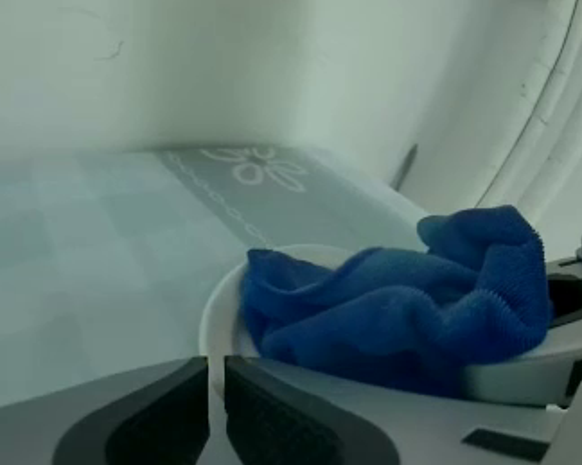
Q: Give me the range from the camera to pixel x=35, y=99. Use a full sentence.
A: Pixel x=35, y=99 sits 16.3 cm from the camera.
Q: Give me the range from the camera to pixel x=299, y=108. Use a full sentence.
A: Pixel x=299, y=108 sits 45.9 cm from the camera.
Q: Give me the range from the camera to pixel x=27, y=67. Use a full sentence.
A: Pixel x=27, y=67 sits 14.2 cm from the camera.
Q: Give me the range from the camera to pixel x=83, y=340. Use a full sentence.
A: Pixel x=83, y=340 sits 10.8 cm from the camera.
Q: Give me the range from the camera to pixel x=81, y=309. Use a full sentence.
A: Pixel x=81, y=309 sits 11.9 cm from the camera.
Q: Give me the range from the camera to pixel x=33, y=196. Use a full sentence.
A: Pixel x=33, y=196 sits 15.4 cm from the camera.
